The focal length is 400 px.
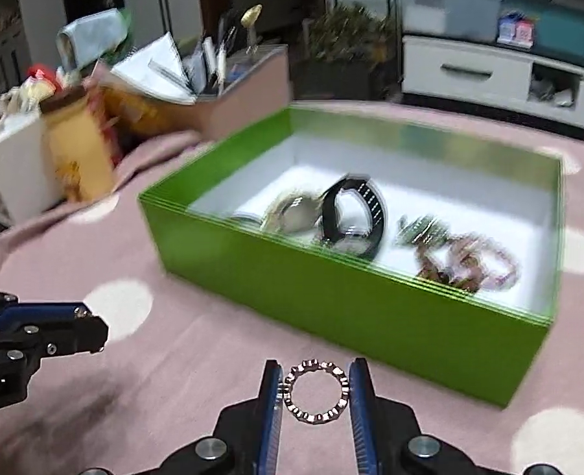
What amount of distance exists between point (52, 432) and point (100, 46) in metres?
0.632

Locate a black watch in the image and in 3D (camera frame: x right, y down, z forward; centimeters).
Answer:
[352, 216], at (5.4, -1.9, 35.2)

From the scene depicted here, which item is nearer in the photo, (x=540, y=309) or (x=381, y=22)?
(x=540, y=309)

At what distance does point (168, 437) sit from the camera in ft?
0.650

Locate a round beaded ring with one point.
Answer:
[316,393]

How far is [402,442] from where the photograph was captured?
7.9 cm

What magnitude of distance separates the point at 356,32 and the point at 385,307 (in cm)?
196.6

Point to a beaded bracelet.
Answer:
(466,261)

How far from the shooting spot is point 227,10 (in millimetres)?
2530

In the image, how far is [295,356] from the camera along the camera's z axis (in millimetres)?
238

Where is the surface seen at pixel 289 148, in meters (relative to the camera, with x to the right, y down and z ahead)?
(-0.003, -0.095, 0.423)

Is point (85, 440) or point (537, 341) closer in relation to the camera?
point (537, 341)

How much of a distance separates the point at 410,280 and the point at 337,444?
0.309 feet

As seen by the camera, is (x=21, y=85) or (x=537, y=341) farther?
(x=21, y=85)

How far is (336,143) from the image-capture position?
0.395m

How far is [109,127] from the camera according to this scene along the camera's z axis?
1.644 feet

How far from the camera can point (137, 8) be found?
8.389ft

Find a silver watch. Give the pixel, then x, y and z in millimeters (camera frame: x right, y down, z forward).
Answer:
[291,212], at (-1, -20, 321)

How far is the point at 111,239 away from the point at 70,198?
0.125 meters

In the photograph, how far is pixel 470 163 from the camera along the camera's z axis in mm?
325

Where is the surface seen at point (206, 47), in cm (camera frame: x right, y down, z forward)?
(-12.5, -27.4, 52.0)
